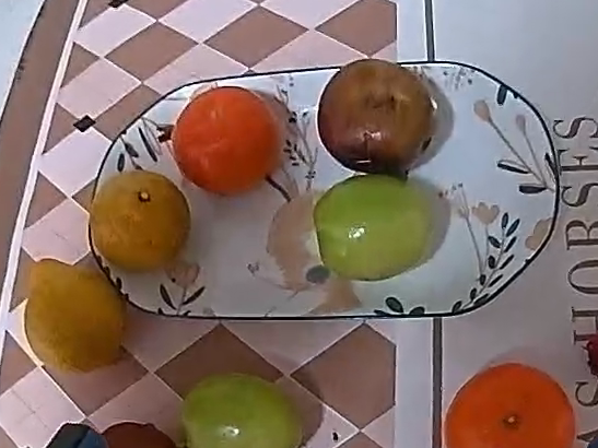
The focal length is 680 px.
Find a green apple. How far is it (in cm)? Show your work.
Pixel: (242, 427)
Edge pixels: (183, 425), (300, 425)
Span in pixels = 300 − 183 = 117 px
Real span ≈ 5.8 cm
Depth = focal length × real span / span in pixels = 680 × 5.8 / 117 = 33.7 cm
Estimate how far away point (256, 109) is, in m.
0.38
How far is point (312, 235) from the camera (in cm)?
38.9
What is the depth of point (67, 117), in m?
0.47
